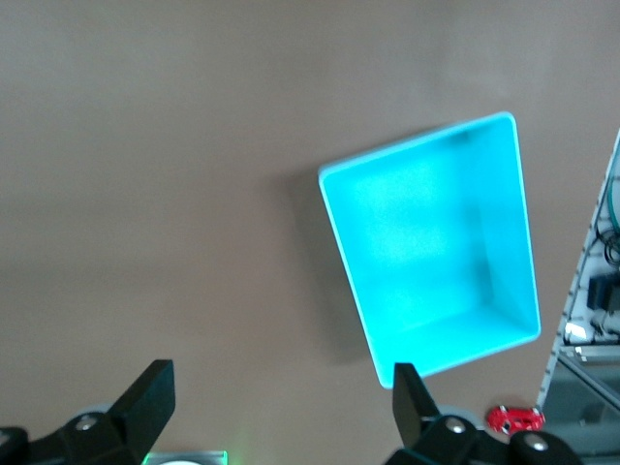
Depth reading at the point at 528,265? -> Approximately 497 millimeters.
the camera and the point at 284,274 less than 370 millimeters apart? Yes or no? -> No.
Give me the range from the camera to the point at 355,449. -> Approximately 688 millimeters.
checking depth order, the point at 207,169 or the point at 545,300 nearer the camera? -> The point at 207,169.
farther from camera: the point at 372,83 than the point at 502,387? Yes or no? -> No.
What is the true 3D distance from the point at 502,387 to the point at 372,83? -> Approximately 586 millimeters.
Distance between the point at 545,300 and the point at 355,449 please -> Approximately 432 millimeters.
